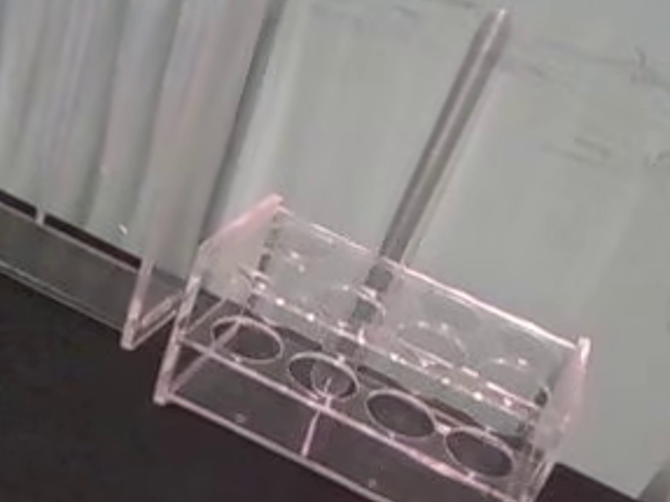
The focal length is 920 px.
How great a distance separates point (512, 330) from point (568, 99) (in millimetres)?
106

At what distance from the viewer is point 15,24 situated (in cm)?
45.3

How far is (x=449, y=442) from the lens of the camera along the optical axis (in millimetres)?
402

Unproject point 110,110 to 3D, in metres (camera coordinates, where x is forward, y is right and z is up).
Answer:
(0.451, -0.107, 0.067)

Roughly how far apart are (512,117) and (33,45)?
0.23m

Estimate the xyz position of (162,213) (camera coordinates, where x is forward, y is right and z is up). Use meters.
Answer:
(0.461, -0.085, 0.018)

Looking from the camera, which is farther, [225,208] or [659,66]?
[225,208]

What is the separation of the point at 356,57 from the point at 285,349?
13.3cm

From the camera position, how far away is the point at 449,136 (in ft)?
1.31

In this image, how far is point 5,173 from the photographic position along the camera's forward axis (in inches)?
19.14

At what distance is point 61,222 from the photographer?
18.83 inches

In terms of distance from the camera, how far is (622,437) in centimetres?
41.8

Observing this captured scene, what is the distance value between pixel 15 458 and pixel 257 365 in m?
0.11

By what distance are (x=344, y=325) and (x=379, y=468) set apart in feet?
0.24

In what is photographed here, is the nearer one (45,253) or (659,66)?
(659,66)

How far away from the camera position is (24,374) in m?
0.36

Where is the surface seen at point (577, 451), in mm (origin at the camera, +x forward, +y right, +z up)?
(428, 115, -95)

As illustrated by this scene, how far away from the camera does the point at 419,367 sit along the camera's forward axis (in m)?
0.42

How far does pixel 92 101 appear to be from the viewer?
1.486ft

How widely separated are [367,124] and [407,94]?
0.077 feet
